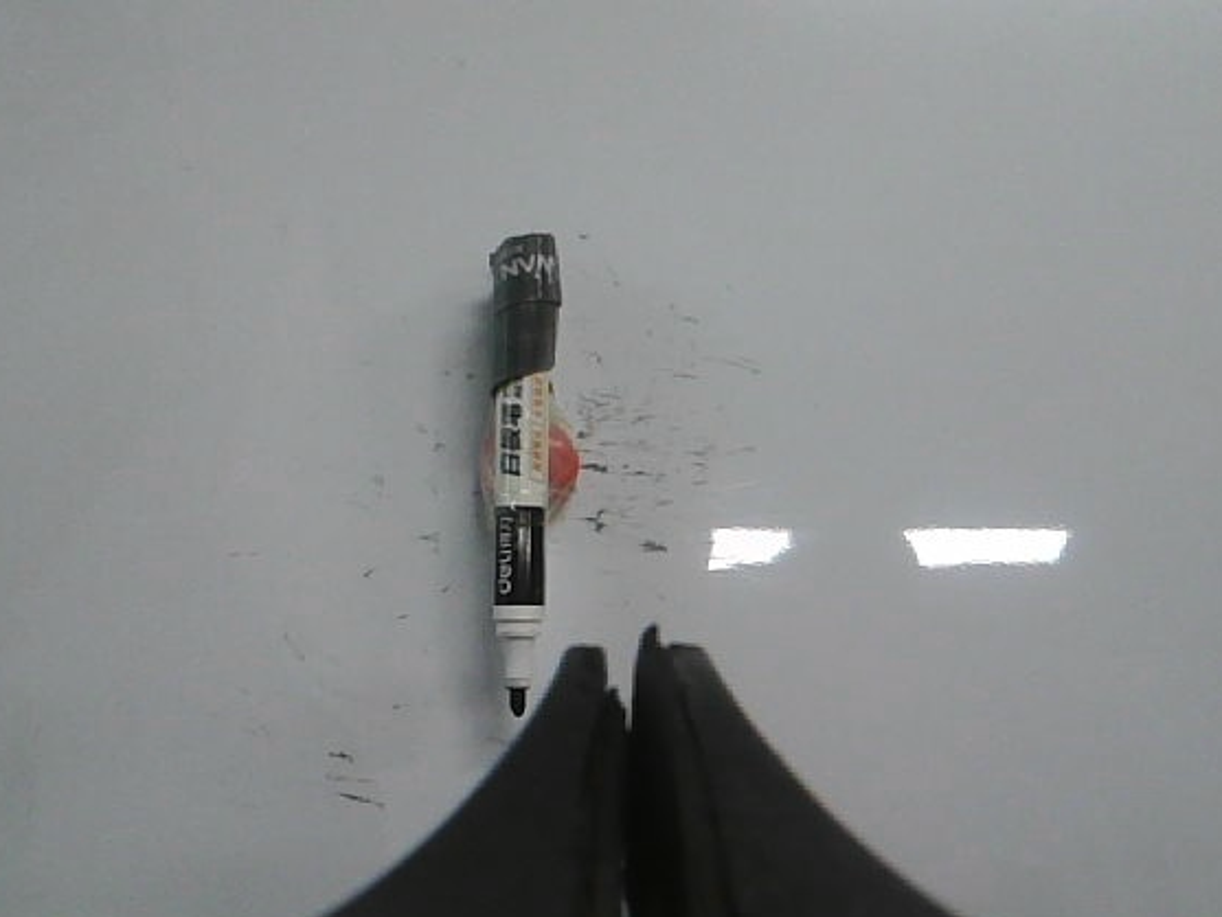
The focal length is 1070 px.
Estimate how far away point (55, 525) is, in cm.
32.9
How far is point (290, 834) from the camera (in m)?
0.320
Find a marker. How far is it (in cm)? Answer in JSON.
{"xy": [523, 262], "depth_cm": 31.1}
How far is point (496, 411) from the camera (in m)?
0.311
